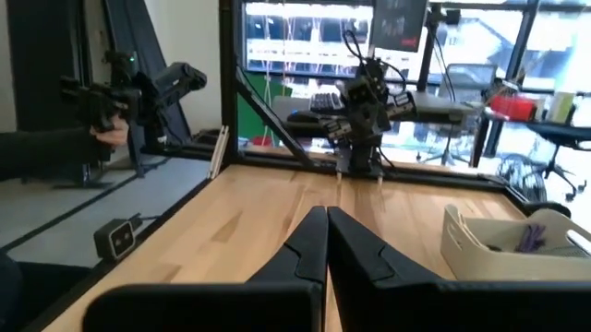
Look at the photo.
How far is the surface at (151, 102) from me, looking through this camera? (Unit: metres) 0.835
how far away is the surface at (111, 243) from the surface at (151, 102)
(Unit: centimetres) 51.6
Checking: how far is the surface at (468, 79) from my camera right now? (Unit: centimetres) 272.7
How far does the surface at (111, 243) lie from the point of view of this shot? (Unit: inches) 17.1
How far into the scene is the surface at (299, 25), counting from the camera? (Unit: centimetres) 346.5
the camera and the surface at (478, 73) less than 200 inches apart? Yes
